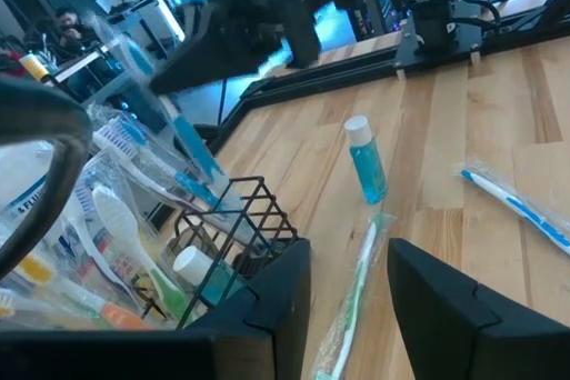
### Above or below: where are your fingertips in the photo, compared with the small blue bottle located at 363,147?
The fingertips appear below the small blue bottle located at 363,147 in the photo.

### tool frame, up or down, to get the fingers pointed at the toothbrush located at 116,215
The gripper should go down.

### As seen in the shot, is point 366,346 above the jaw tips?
Nope.

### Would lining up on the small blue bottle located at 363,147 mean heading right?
Yep

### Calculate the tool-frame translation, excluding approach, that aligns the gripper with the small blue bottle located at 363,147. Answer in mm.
Shift 30 mm right and 27 mm down.

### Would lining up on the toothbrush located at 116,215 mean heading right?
Nope

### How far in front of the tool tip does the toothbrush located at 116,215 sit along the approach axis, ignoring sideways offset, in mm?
68 mm in the pointing direction.

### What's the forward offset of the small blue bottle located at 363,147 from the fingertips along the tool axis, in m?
The small blue bottle located at 363,147: 0.230 m.

